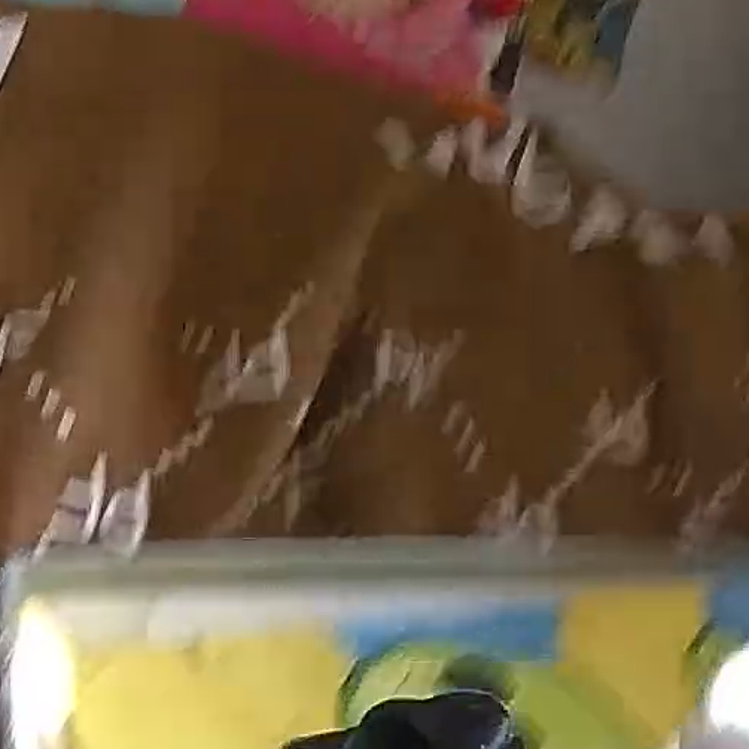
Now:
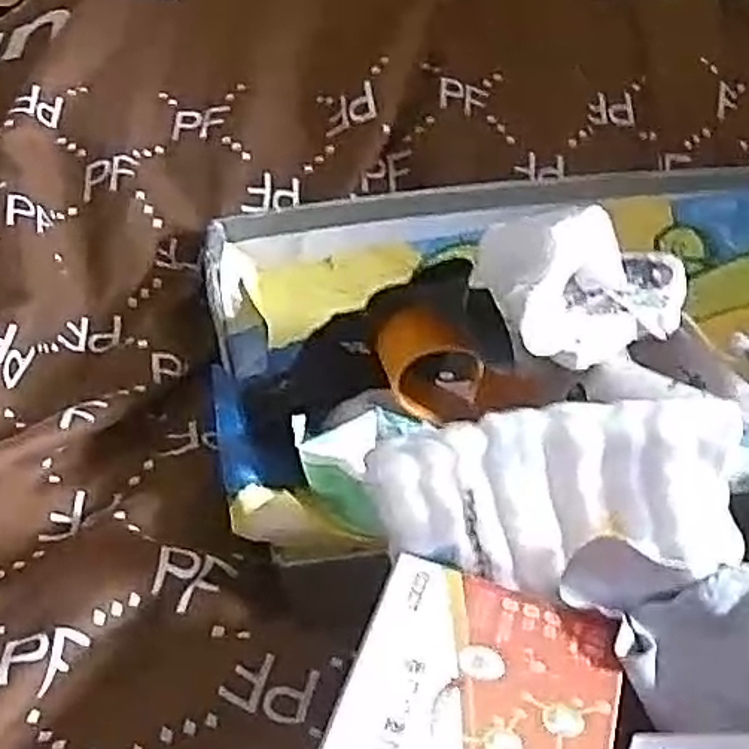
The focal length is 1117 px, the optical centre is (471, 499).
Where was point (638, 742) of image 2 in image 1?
out of view
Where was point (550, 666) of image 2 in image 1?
out of view
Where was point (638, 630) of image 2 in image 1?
out of view
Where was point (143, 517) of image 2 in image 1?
out of view
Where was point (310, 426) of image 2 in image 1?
out of view
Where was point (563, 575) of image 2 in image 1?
out of view
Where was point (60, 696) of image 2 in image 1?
out of view
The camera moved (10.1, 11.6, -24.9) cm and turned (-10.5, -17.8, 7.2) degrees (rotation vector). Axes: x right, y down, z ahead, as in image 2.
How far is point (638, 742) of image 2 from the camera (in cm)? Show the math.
Match in image 1: out of view, so can't triangulate
Depth by eye ≈ 32.5 cm
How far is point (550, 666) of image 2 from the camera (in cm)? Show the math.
Match in image 1: out of view, so can't triangulate
Depth by eye ≈ 32.5 cm
